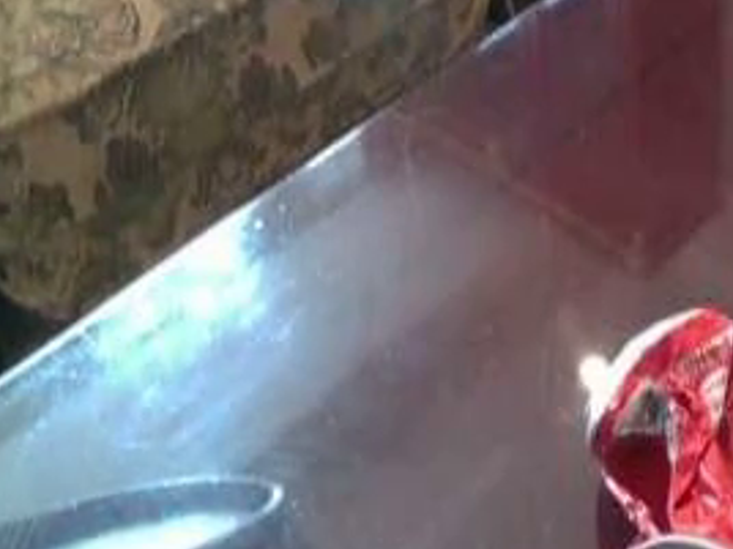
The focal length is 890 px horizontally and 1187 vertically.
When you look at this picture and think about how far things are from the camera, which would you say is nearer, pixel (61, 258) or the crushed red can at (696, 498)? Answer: The crushed red can at (696, 498).
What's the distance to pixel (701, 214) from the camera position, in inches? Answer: 14.4 inches.
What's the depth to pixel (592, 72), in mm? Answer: 462 millimeters.
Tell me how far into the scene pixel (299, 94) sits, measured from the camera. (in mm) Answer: 896 millimeters.
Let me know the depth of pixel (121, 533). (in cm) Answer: 34.0 centimeters.
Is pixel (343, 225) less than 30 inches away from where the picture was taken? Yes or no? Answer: Yes.
